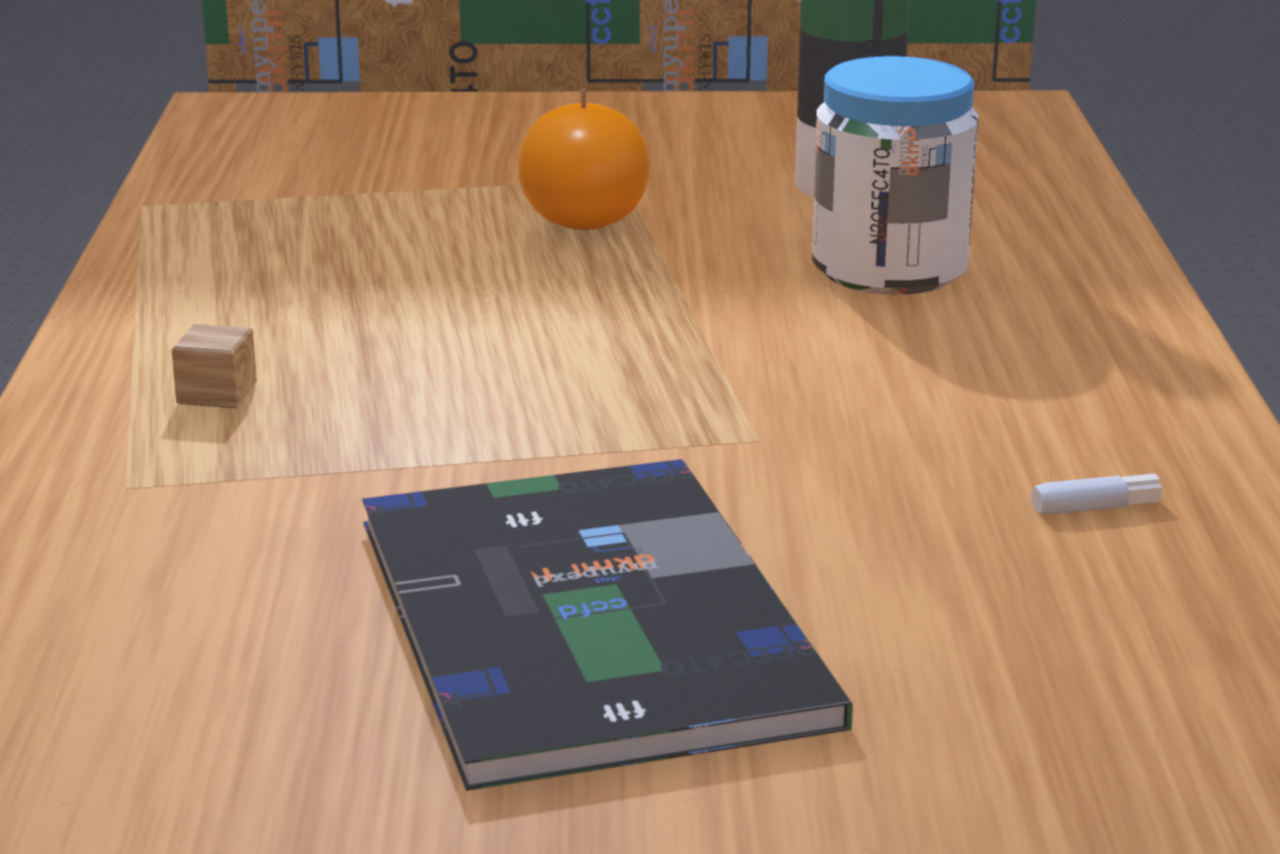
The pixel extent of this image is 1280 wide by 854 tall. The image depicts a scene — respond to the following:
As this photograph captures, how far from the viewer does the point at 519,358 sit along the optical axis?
3.561 ft

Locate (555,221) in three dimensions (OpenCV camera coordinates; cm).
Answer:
(-4.5, -11.0, 123.0)

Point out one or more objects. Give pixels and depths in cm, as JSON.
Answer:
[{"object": "book", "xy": [594, 624], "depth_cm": 83.6}, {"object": "block", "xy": [214, 365], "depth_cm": 102.4}]

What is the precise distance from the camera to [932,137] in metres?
1.12

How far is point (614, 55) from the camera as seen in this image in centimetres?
166.2

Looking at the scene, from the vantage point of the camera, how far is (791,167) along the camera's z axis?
1.34 metres

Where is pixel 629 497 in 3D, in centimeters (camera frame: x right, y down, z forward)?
(-0.4, 2.9, 92.9)

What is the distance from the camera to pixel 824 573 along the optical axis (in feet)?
2.94

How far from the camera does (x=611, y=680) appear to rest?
801mm

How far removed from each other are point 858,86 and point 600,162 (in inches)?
5.94

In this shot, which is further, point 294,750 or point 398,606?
point 398,606

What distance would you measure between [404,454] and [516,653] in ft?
0.64

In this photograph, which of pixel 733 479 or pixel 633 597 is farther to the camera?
pixel 733 479

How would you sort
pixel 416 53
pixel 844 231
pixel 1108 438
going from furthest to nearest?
pixel 416 53 > pixel 844 231 > pixel 1108 438

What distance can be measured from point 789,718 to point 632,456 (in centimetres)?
22.8

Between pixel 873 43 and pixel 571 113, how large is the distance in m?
0.17

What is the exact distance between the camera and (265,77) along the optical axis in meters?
1.67

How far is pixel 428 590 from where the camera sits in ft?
2.82
